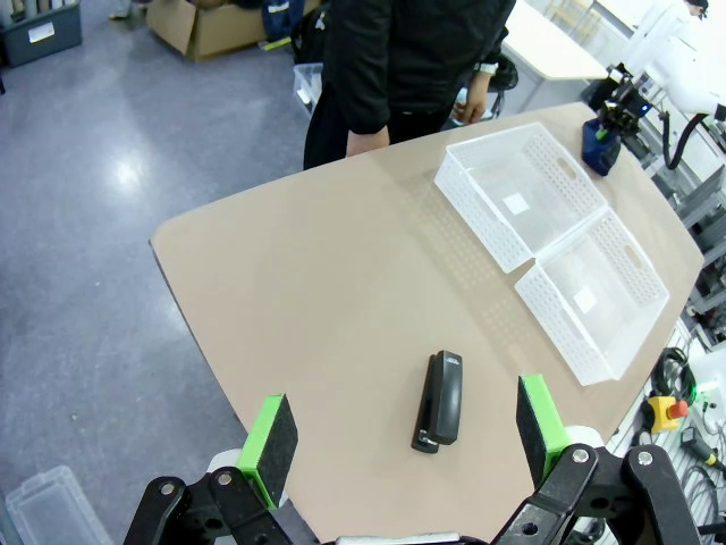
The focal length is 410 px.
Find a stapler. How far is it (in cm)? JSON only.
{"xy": [441, 400], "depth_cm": 43.4}
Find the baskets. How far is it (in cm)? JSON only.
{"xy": [471, 219], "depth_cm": 62.1}
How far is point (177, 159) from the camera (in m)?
1.59
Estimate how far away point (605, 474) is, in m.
0.08
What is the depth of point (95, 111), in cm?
157.8
